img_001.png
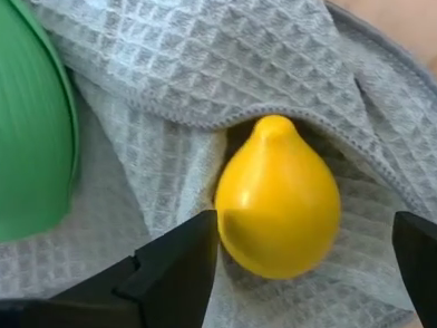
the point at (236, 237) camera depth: 123 mm.
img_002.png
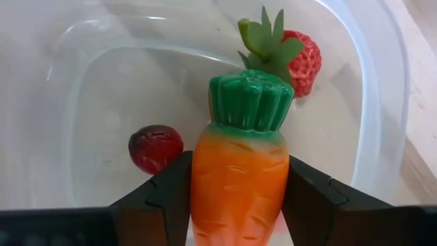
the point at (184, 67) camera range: 121 mm.
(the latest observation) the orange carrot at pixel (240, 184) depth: 79 mm.
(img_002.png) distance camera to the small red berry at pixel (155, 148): 112 mm.
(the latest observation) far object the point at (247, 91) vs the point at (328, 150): The point at (328, 150).
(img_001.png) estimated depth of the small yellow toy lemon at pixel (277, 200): 116 mm.
